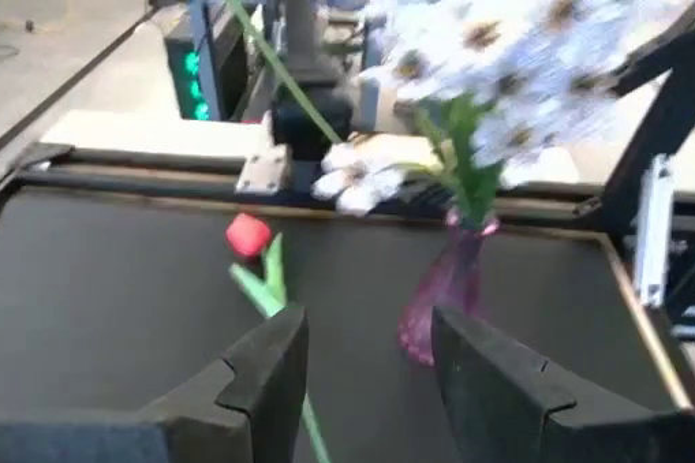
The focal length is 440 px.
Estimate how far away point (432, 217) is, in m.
0.523
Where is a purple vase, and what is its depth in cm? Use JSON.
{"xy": [448, 287], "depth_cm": 34.8}
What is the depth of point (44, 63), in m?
2.880
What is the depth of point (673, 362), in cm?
39.7
